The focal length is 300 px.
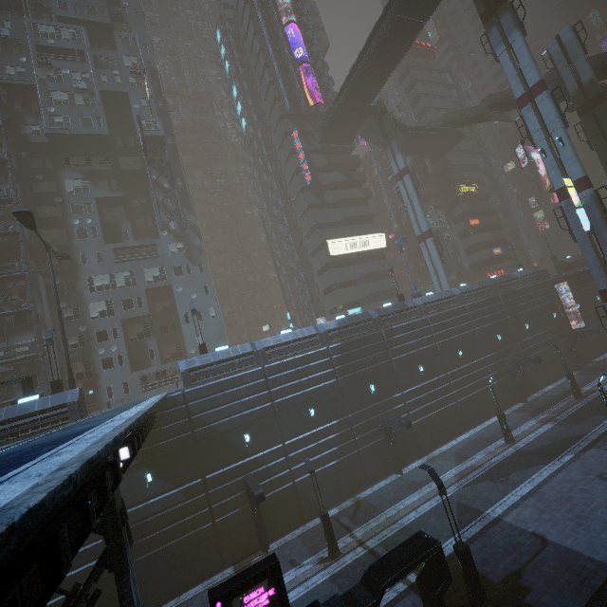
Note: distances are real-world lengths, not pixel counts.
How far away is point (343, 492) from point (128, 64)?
2097 inches

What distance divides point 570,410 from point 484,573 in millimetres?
21576

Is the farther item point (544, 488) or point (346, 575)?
point (544, 488)

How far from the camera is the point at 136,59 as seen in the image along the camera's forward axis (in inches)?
1519

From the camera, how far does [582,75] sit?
101 ft

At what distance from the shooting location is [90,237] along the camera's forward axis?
34500 millimetres

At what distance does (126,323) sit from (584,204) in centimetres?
4558

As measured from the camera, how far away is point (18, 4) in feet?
124

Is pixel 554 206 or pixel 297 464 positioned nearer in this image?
pixel 297 464

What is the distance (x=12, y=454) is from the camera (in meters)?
6.24

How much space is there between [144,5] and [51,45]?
5907 centimetres

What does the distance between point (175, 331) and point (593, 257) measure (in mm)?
43631

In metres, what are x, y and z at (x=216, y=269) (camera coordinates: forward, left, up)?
(64.44, 18.43, 7.15)

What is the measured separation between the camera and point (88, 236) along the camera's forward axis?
34.5 m

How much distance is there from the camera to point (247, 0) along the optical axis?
48594 millimetres

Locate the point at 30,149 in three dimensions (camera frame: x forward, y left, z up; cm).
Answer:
(3400, 3055, 1727)

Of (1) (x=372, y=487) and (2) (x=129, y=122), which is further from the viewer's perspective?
(2) (x=129, y=122)

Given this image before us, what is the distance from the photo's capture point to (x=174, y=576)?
1905 centimetres

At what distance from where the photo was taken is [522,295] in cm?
3803

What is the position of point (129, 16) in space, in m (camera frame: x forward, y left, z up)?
(42.94, 24.62, 40.59)

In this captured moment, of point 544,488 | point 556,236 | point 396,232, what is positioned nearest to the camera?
point 544,488

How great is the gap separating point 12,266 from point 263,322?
134ft

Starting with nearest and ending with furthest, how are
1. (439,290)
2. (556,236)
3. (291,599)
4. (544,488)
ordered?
(291,599), (544,488), (439,290), (556,236)
